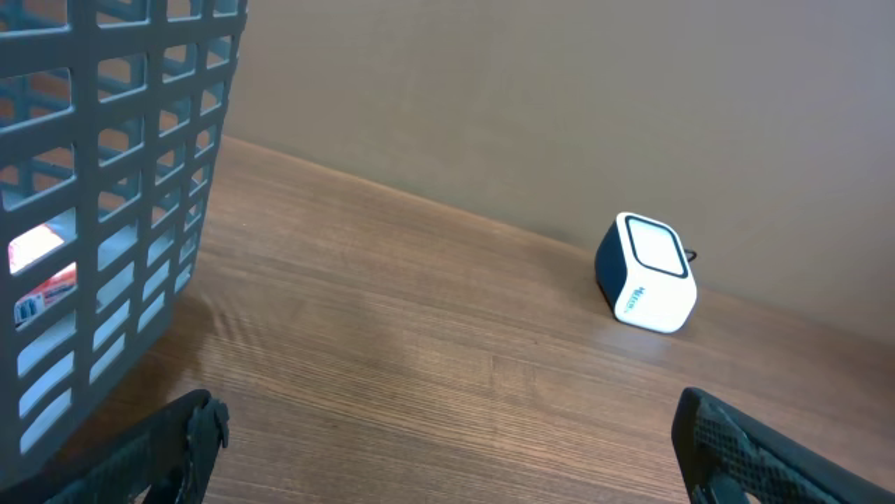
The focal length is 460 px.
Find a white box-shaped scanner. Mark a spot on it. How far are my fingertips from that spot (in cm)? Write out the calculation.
Where the fingertips would meet: at (443, 413), depth ≈ 9.5 cm
White box-shaped scanner: at (645, 275), depth ≈ 49.5 cm
Forward = object depth − fingertip depth = 49.5 − 9.5 = 40.0 cm
Right of the fingertips ≈ 21.6 cm
Down from the fingertips ≈ -1.0 cm
Straight-line distance = √(forward² + right² + down²) = √(40.0² + 21.6² + (-1.0)²) = 45.5 cm
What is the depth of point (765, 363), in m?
0.54
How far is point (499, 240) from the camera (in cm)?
59.2
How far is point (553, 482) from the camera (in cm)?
30.4
